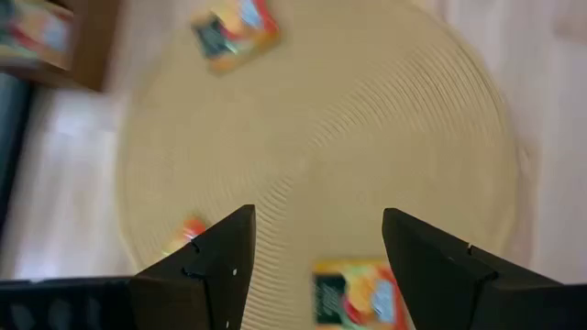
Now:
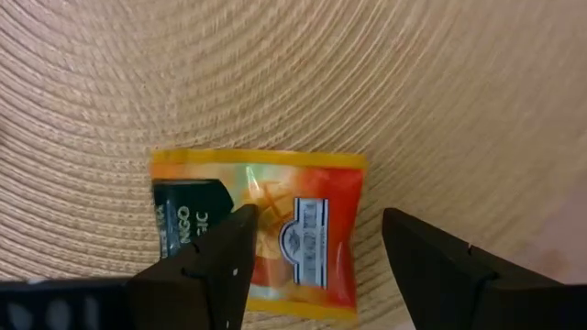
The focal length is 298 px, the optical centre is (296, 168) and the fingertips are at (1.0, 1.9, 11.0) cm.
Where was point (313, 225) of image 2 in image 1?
[386, 292]
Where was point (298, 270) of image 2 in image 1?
[381, 315]
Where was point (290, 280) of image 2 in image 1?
[378, 321]
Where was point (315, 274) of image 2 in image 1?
[390, 317]
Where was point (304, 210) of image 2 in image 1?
[382, 285]
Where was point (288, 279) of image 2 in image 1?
[377, 320]
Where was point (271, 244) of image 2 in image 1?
[366, 303]
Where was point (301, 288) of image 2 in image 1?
[384, 325]
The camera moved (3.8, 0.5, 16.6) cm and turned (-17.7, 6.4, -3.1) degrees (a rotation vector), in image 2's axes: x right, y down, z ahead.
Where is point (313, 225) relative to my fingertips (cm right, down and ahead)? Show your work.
In image 1: (386, 292)
Lens distortion: small, but the shift is too small to rely on once the turn is undone
Estimated depth ≈ 11.2 cm
Right of the camera = (x - centre x) * depth / focal length = (313 - 296) * 11.2 / 298 = 0.6 cm
Down from the camera = (y - centre y) * depth / focal length = (225 - 168) * 11.2 / 298 = 2.1 cm
Offset = (right, down, depth) - fingertips = (0.6, 2.1, 11.2) - (1.0, 1.9, 11.0) = (-0.4, 0.2, 0.2) cm
Between the fingers? yes
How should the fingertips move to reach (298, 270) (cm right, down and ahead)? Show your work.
In image 1: (381, 315)
Lens distortion: small
Corrected for the turn = (381, 315) rotated by (17.7, -6.4, 3.1) degrees = (335, 214)
Shift in y = 214 - 270 = -56 px
Pixels from centre = 214 - 168 = 46 px
Depth = (focal length * move down - pixels from centre * move ahead) / shift = (298 * 0.5 - 46 * 16.6) / (-56) = (149 - 763.6) / (-56) = -614.6 / (-56) = 11.0 cm
Right of the camera = (x - centre x) * depth / focal length = (298 - 296) * 11.0 / 298 = 0.1 cm
Down from the camera = (y - centre y) * depth / focal length = (270 - 168) * 11.0 / 298 = 3.8 cm
Offset = (right, down, depth) - fingertips = (0.1, 3.8, 11.0) - (1.0, 1.9, 11.0) = (-0.9, 1.9, 0.0) cm
Between the fingers? no
